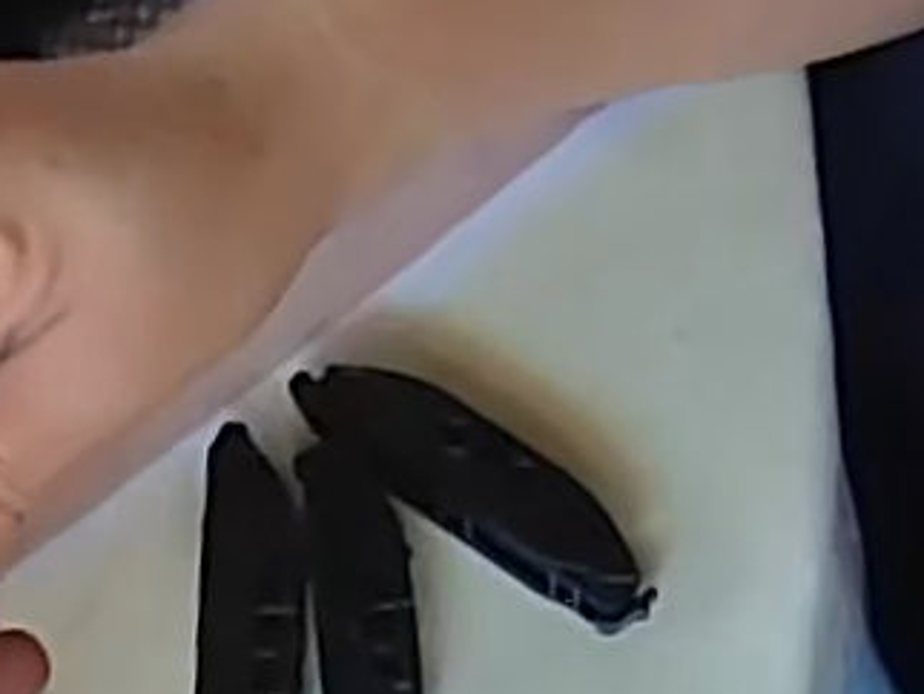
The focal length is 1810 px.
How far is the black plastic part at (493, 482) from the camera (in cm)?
34.5
